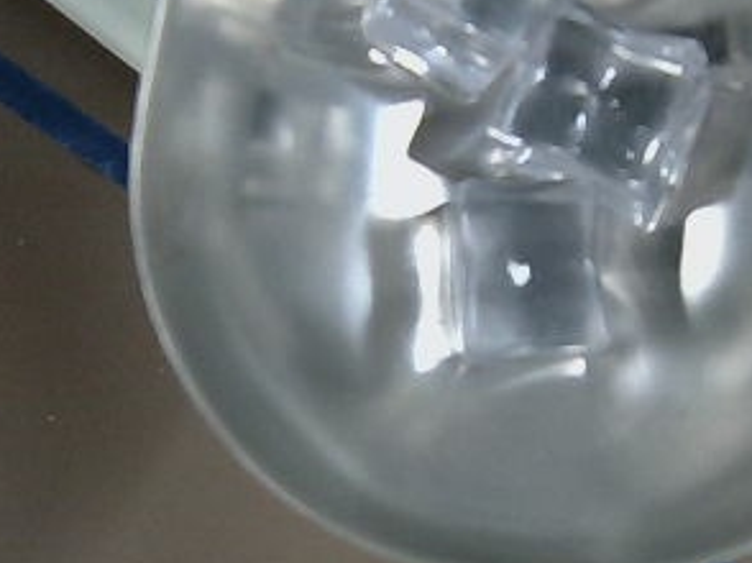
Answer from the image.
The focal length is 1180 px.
| the ice located at (528, 293) width estimate | 1.7cm |
| depth of the ice located at (528, 293) | 13.8cm |
